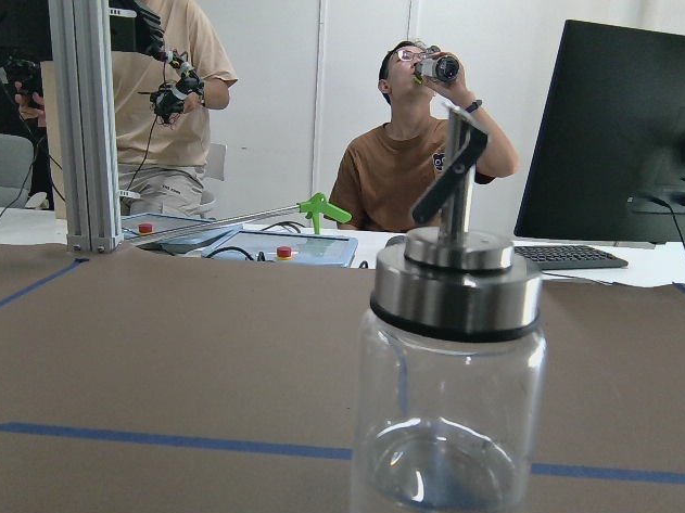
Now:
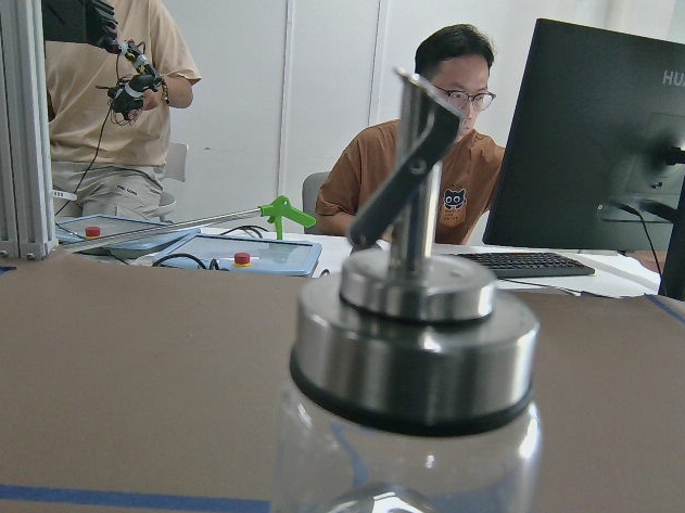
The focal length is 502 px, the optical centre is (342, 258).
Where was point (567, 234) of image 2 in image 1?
[597, 226]
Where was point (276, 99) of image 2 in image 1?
[309, 99]
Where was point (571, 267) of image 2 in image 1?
[604, 259]
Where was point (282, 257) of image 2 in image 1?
[320, 251]
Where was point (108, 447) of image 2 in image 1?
[191, 404]
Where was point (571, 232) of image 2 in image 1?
[601, 224]
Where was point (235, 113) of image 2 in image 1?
[269, 113]
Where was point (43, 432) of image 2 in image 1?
[136, 392]
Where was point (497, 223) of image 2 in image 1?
[528, 217]
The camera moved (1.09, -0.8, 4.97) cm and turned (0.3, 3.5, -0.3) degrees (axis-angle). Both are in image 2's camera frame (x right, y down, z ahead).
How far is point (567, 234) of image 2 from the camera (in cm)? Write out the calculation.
In image 1: (597, 226)
Lens distortion: small
Without the rotation = (597, 226) rotated by (-0.3, -3.5, 0.3) degrees = (560, 231)
Shift in x = 560 - 567 = -7 px, too small to triangulate
Estimated depth ≈ 78.3 cm
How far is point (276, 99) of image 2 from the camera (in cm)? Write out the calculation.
In image 1: (309, 99)
Lens distortion: small
Without the rotation = (309, 99) rotated by (-0.3, -3.5, 0.3) degrees = (279, 101)
Shift in x = 279 - 276 = 3 px, too small to triangulate
Estimated depth ≈ 241.4 cm
